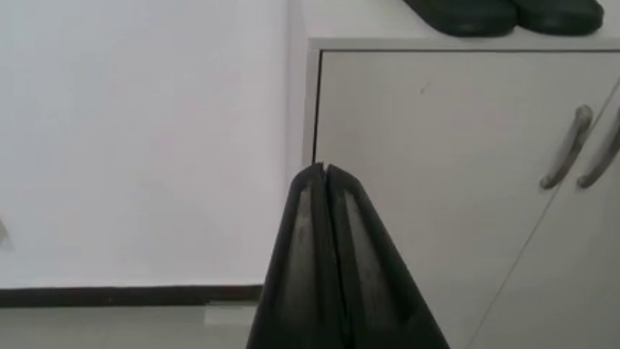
Q1. Depth reading at the spot at pixel (x=140, y=316)? (in meters) Return JSON.
A1. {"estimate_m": 1.015}

Q2. Depth reading at the spot at pixel (x=43, y=307)? (in meters) Return JSON.
A2. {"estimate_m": 1.005}

Q3. Depth reading at the spot at pixel (x=307, y=28)? (in meters) Return JSON.
A3. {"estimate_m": 0.364}

Q4. Depth reading at the spot at pixel (x=82, y=67)? (in meters) Return JSON.
A4. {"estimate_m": 0.664}

Q5. Depth reading at the spot at pixel (x=544, y=26)? (in meters) Return JSON.
A5. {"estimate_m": 0.377}

Q6. Depth reading at the spot at pixel (x=130, y=341)? (in meters) Return JSON.
A6. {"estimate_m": 0.972}

Q7. How far from the camera would you say the spot at pixel (x=111, y=149) is? (in meters) Return JSON.
A7. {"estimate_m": 0.759}

Q8. Estimate how far the spot at pixel (x=307, y=28) lies from the spot at pixel (x=82, y=67) in the physical scene. (in meters) Return JSON.
A8. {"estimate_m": 0.443}

